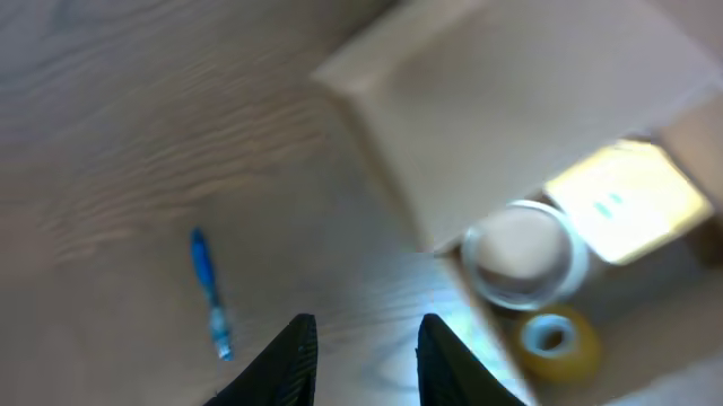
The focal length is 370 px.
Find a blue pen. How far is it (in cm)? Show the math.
Location: (199, 248)
Endpoints: (194, 229), (227, 360)
Span in the image = sqrt((227 - 194)**2 + (360 - 229)**2) = 135 px
Actual span ~ 14.0 cm
Distance from the camera = focal length * actual span / span in the image = 370 * 14.0 / 135 = 38.4 cm
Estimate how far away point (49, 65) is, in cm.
40.5
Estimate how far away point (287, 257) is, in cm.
36.2
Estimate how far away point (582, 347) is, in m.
0.254
